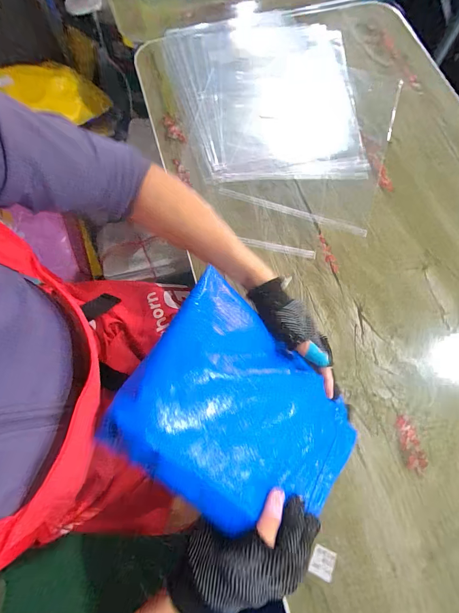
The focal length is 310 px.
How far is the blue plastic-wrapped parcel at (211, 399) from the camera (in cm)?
32.1
